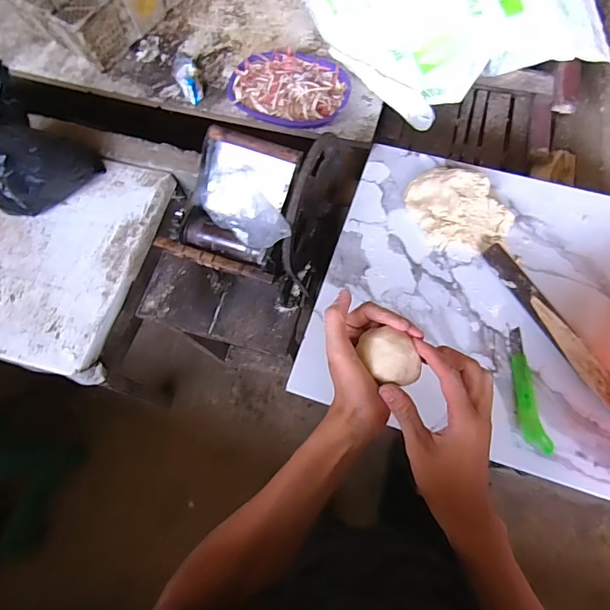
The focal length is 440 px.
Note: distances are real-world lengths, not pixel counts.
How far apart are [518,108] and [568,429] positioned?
1.056 metres

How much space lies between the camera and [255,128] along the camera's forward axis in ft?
3.756

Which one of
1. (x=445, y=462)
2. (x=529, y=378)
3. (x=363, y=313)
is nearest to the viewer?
(x=445, y=462)

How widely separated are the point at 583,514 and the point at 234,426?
113.7 centimetres

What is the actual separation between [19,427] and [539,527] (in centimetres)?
174.0

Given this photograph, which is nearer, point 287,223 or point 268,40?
point 287,223

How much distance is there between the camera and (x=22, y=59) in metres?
1.256

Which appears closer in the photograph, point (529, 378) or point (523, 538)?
point (529, 378)

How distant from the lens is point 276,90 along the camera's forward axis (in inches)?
41.84

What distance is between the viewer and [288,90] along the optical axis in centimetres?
104.8

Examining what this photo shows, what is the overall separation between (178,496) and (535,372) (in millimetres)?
1154

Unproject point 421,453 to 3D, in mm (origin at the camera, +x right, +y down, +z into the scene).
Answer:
(100, 125, 374)

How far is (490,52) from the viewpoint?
1.025 m

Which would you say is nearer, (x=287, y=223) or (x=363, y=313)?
(x=363, y=313)

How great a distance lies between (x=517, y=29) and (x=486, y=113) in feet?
1.035

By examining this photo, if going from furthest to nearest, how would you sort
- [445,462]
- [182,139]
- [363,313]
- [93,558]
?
[182,139], [93,558], [363,313], [445,462]

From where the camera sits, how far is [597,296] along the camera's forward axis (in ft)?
2.272

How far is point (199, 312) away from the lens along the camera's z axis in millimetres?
991

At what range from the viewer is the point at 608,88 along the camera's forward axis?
3.522 ft

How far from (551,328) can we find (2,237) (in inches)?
48.13

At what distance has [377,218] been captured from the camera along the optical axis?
2.548 ft

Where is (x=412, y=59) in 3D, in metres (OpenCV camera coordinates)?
(0.276, -0.627, 1.068)

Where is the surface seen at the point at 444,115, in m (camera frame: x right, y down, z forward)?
(0.430, -0.584, 1.295)
